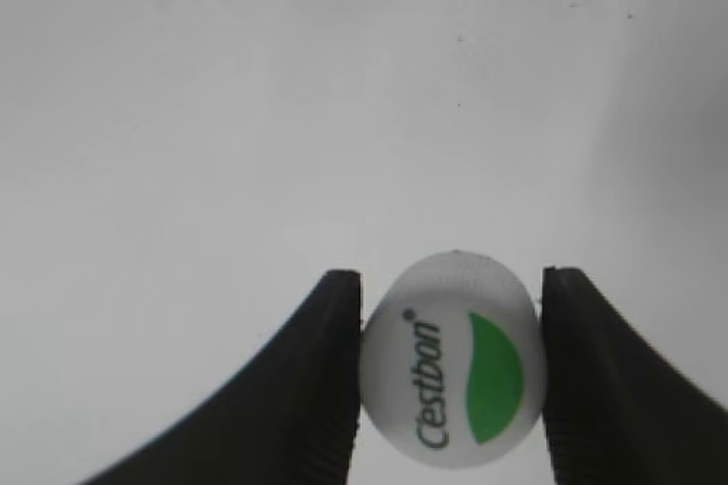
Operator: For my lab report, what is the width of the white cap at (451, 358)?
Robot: 28 millimeters
